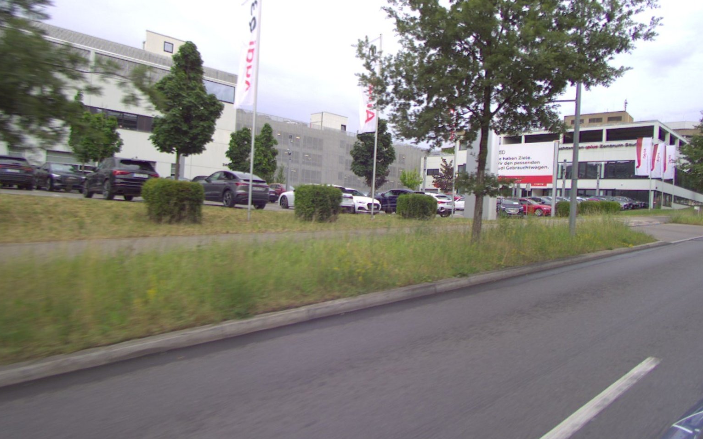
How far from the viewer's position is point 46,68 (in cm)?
457

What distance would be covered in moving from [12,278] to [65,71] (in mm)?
2537

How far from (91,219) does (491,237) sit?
10829 millimetres

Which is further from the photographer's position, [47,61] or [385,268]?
[385,268]

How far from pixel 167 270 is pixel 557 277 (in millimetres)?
7439

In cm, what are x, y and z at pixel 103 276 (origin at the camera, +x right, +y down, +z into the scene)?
(-303, 67, 540)

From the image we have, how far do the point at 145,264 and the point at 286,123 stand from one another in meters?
68.1

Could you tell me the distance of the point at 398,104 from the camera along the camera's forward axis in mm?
12274

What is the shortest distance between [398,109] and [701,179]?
132 feet

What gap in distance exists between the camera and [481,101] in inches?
494

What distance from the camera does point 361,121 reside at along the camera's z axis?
20509mm

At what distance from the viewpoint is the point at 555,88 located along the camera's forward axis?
12.7 metres

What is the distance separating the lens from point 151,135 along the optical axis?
62.8ft

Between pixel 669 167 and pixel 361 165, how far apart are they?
144 feet

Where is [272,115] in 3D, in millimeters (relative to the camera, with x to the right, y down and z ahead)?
(-12314, -15540, 69834)

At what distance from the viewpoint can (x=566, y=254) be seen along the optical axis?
12.0m

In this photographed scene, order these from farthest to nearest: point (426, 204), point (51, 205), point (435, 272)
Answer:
point (426, 204) → point (51, 205) → point (435, 272)

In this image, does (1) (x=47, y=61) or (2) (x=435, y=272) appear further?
(2) (x=435, y=272)

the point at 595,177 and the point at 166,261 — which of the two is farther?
the point at 595,177

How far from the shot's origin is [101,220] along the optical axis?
11.8 metres

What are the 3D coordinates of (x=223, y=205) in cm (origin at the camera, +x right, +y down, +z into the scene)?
(-564, -57, 1968)

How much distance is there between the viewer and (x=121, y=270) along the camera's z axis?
556 cm

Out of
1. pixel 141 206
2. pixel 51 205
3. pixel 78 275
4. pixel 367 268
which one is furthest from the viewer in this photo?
pixel 141 206
